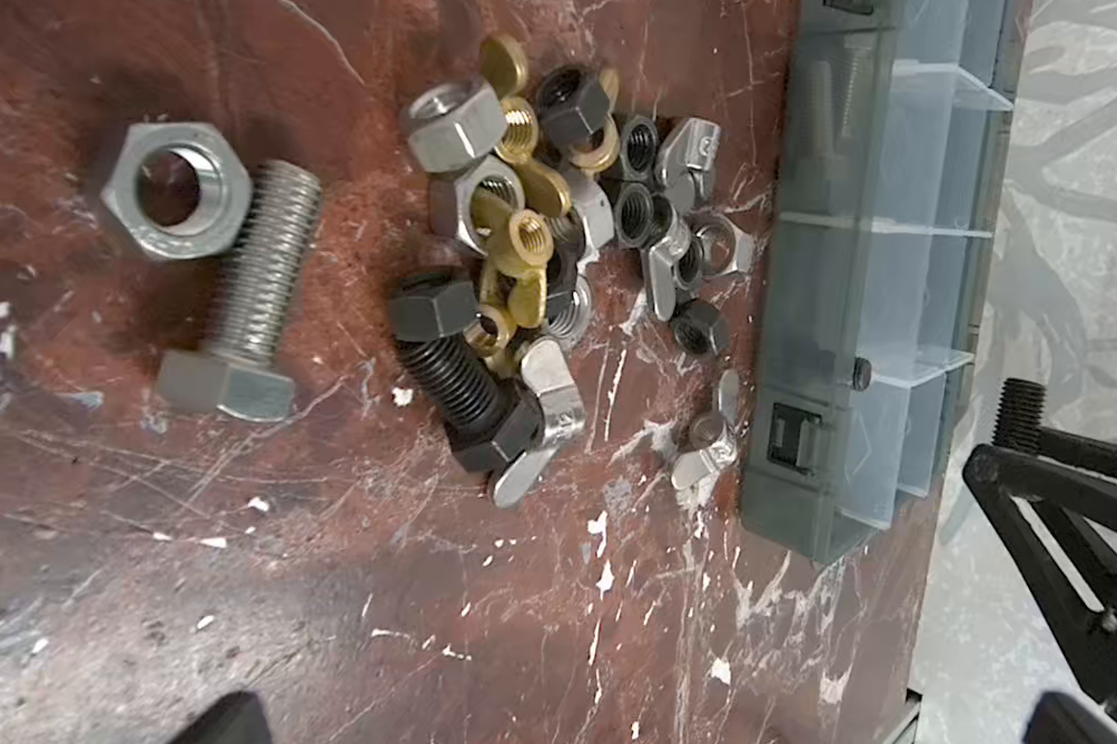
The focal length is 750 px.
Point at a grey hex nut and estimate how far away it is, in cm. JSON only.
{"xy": [453, 116], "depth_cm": 17.5}
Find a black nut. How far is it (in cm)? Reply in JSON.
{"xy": [431, 297], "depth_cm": 18.2}
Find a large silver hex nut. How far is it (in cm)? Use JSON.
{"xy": [201, 237], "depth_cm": 14.5}
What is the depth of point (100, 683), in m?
0.154
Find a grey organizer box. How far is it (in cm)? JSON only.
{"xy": [831, 417], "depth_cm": 33.3}
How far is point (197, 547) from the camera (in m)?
0.165
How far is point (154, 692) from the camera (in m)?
0.162
